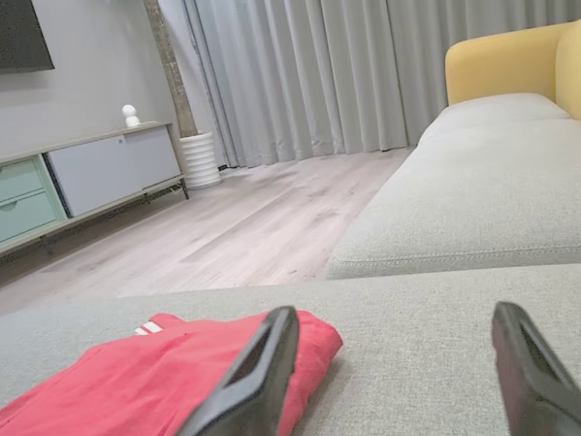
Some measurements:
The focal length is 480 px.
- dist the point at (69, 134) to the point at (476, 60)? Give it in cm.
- Roughly 227.5 cm.
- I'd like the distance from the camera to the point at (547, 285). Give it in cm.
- Roughly 38.4 cm.
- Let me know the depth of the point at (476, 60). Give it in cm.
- Roughly 255.5 cm.
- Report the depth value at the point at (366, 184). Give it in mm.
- Roughly 2681 mm.
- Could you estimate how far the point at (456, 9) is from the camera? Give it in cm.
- Roughly 330.2 cm.
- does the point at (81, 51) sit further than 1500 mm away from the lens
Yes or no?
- Yes.
